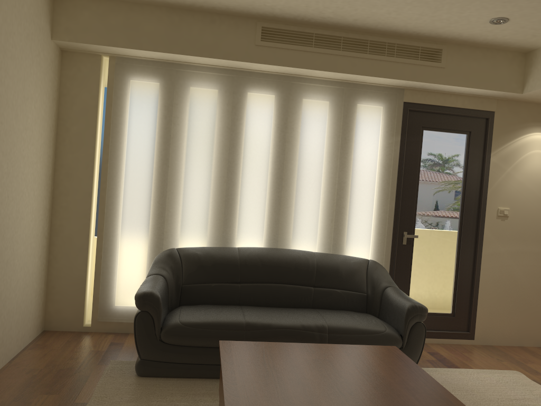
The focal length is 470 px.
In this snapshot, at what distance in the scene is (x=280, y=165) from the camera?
15.1 ft

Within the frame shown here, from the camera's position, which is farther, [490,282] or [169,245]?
[490,282]

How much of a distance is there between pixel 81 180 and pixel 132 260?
35.0 inches

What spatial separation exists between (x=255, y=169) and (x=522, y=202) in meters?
2.87

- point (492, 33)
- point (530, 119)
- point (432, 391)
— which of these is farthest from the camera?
point (530, 119)

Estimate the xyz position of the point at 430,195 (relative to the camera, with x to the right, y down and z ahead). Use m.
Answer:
(1.68, -0.07, 4.90)

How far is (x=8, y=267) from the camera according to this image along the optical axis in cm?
345

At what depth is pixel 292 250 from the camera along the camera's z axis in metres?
4.39

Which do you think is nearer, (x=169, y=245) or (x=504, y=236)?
(x=169, y=245)

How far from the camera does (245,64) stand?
430 cm

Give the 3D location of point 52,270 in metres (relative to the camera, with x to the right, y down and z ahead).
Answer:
(-2.03, 0.63, 4.36)

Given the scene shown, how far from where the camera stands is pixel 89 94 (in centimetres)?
435

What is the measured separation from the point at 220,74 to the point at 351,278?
2.29 meters

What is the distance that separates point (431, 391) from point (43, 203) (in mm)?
3419

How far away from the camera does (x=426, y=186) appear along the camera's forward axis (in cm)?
489

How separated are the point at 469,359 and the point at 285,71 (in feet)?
10.7

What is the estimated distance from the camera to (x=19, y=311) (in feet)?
12.3

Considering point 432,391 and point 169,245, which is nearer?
point 432,391

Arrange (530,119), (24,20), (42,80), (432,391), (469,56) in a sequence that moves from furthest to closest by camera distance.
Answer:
(530,119), (469,56), (42,80), (24,20), (432,391)

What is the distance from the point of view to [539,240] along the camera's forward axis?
5.03 meters

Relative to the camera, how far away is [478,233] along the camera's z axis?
4925 mm

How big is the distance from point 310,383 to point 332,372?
8.3 inches

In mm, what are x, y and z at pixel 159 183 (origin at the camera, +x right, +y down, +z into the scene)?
(-1050, -183, 4444)
